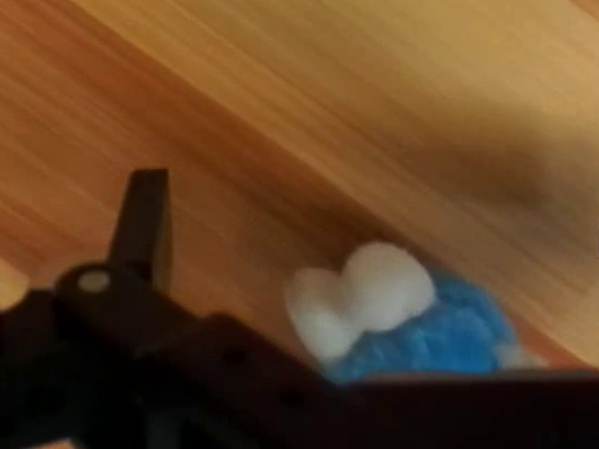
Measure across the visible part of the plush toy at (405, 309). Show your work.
Actual span ≈ 4.4 cm
Endpoints: (290, 317), (494, 303)
Apparent span = √((494 - 290)² + (317 - 303)²) = 204 px
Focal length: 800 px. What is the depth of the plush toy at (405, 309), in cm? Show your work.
Depth = focal length × actual span / apparent span = 800 × 4.4 / 204 = 17.3 cm
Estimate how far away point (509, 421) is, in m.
0.089
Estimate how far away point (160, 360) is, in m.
0.090
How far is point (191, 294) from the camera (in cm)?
18.7
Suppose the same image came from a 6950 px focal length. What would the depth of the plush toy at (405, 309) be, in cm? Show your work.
Depth = focal length × actual span / apparent span = 6950 × 4.4 / 204 = 149.9 cm
